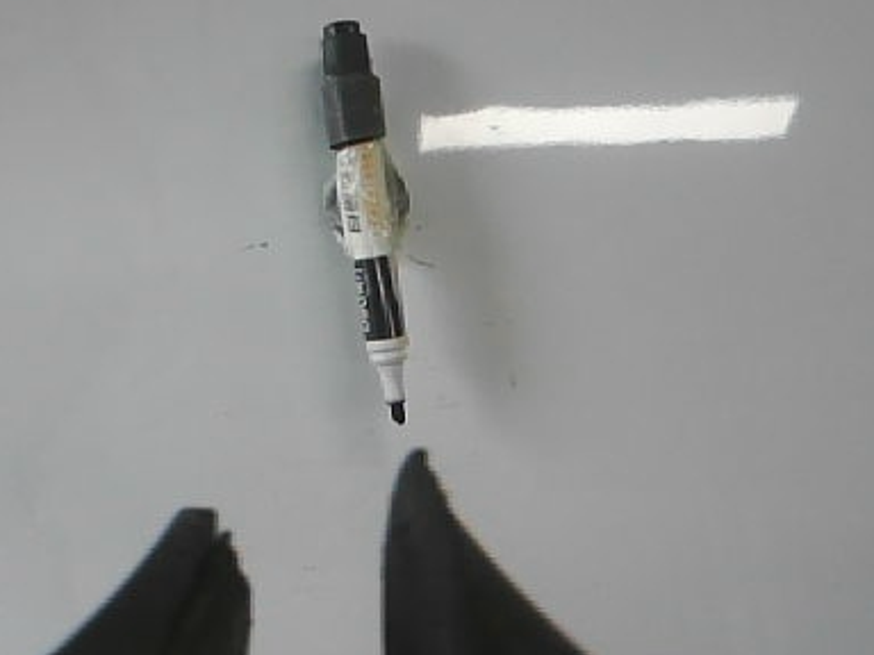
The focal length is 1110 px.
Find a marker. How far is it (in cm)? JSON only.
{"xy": [372, 201], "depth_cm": 37.5}
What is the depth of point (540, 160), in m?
0.397
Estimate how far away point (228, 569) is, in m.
0.112
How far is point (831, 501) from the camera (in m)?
0.410
